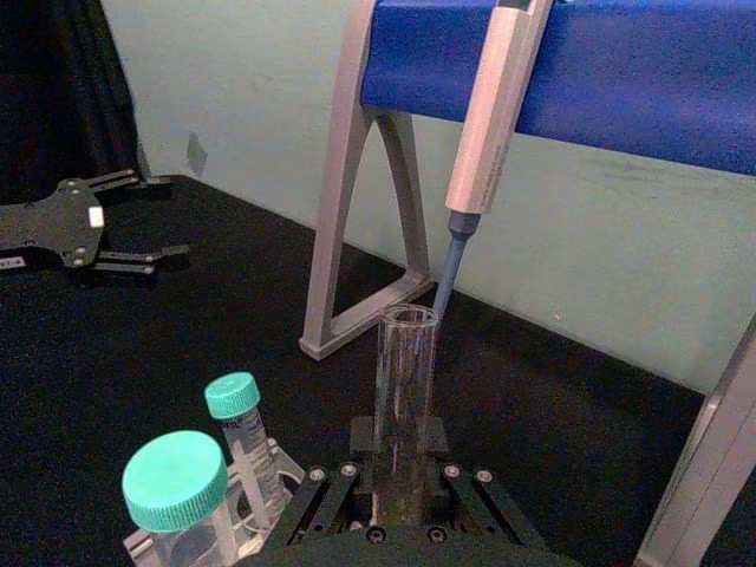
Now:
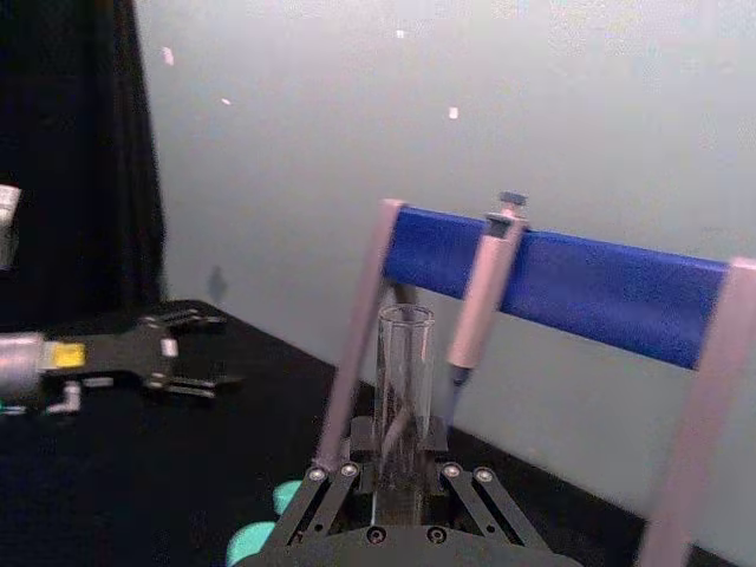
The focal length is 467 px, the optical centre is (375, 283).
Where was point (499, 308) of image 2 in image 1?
[515, 127]
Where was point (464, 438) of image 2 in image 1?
[469, 304]
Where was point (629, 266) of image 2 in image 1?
[725, 31]
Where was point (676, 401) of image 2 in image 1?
[746, 247]
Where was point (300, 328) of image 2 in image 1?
[288, 193]
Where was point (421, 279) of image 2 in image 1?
[408, 101]
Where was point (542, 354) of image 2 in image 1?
[571, 200]
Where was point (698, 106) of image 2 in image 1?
out of view
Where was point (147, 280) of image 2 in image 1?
[121, 152]
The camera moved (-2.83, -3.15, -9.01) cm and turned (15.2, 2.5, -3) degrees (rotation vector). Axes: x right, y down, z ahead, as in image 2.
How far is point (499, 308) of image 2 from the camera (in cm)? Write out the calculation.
Match in image 1: (515, 127)
Lens distortion: small
Without the rotation = (515, 127) rotated by (-15.2, -2.5, 3) degrees = (491, 264)
Disparity in y = 264 - 308 = -44 px
Pixels from centre = 264 - 283 = -19 px
Depth = (focal length * move down - pixels from centre * move ahead) / disparity = (467 * (-3.15) - (-19) * (-9.01)) / (-44) = (-1471.05 - 171.19) / (-44) = -1642.24 / (-44) = 37.3 cm
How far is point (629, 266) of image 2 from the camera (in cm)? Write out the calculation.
Match in image 1: (725, 31)
Lens distortion: small
Without the rotation = (725, 31) rotated by (-15.2, -2.5, 3) degrees = (673, 194)
Disparity in y = 194 - 266 = -72 px
Pixels from centre = 194 - 283 = -89 px
Depth = (focal length * move down - pixels from centre * move ahead) / disparity = (467 * (-3.15) - (-89) * (-9.01)) / (-72) = (-1471.05 - 801.89) / (-72) = -2272.94 / (-72) = 31.6 cm
